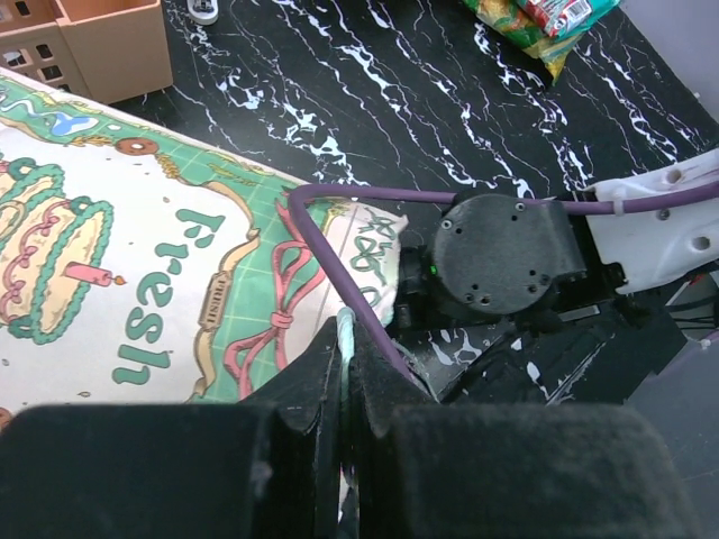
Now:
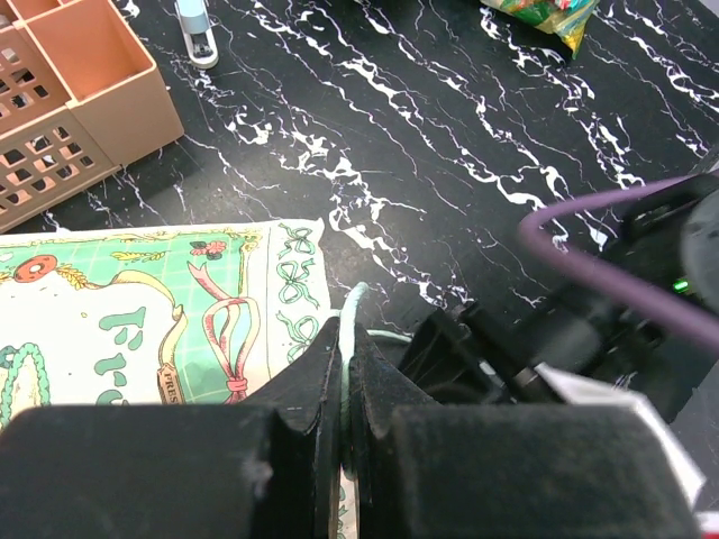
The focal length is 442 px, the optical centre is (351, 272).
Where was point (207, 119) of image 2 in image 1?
[198, 74]
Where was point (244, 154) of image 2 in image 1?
[232, 115]
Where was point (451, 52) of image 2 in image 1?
[444, 57]
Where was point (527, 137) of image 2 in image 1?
[504, 149]
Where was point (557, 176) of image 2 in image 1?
[527, 189]
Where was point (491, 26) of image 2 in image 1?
[483, 41]
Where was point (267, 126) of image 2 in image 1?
[259, 93]
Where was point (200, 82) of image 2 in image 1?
[196, 37]
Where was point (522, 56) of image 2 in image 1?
[508, 74]
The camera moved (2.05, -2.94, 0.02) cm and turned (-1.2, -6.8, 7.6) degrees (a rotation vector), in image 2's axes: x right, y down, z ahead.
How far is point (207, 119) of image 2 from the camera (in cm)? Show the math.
In image 1: (198, 74)
Lens distortion: small
Corrected for the turn = (198, 74) rotated by (1.2, 6.8, -7.6) degrees = (229, 88)
Parallax in y = 88 - 119 = -31 px
Pixels from centre = 88 - 272 = -184 px
Depth = (focal length * move down - pixels from centre * move ahead) / parallax = (442 * (-2.94) - (-184) * 0.02) / (-31) = (-1299.48 - (-3.68)) / (-31) = -1295.8 / (-31) = 41.8 cm
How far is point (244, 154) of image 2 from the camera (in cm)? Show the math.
In image 1: (232, 115)
Lens distortion: small
Corrected for the turn = (232, 115) rotated by (1.2, 6.8, -7.6) degrees = (266, 122)
Parallax in y = 122 - 154 = -32 px
Pixels from centre = 122 - 272 = -150 px
Depth = (focal length * move down - pixels from centre * move ahead) / parallax = (442 * (-2.94) - (-150) * 0.02) / (-32) = (-1299.48 - (-3)) / (-32) = -1296.48 / (-32) = 40.5 cm
